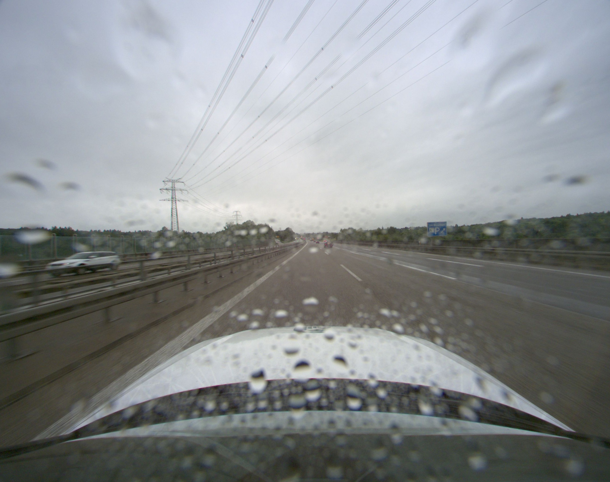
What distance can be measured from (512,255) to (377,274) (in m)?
14.2

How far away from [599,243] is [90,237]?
142 feet

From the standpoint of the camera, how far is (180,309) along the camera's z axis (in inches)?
205

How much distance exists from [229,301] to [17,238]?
2682 cm

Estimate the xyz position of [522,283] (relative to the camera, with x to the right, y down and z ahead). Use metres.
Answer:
(7.23, 1.47, 7.73)

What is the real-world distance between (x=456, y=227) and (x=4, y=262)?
4409 cm

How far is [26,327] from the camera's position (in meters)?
2.83

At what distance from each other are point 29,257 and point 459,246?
134 ft

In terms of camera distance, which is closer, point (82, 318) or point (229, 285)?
point (82, 318)

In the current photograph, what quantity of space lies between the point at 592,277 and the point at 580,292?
381cm

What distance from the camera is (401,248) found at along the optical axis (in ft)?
123

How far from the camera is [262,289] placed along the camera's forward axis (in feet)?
24.8

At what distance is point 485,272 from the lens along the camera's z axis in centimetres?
1040

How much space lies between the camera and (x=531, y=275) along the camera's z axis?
937 cm

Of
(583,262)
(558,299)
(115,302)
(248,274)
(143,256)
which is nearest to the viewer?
(115,302)

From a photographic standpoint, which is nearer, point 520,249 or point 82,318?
point 82,318

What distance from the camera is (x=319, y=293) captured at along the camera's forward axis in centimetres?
682

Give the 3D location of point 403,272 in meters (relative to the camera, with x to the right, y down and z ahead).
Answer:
(4.53, 1.56, 10.94)

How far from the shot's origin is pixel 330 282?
864 centimetres

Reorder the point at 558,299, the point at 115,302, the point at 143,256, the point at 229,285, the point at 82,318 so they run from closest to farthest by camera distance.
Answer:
the point at 82,318 → the point at 115,302 → the point at 558,299 → the point at 229,285 → the point at 143,256

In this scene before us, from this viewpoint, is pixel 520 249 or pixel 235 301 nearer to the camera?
pixel 235 301

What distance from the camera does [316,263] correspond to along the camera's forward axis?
1683cm

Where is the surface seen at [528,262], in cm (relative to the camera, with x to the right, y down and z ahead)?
(1355, 141, 1409)
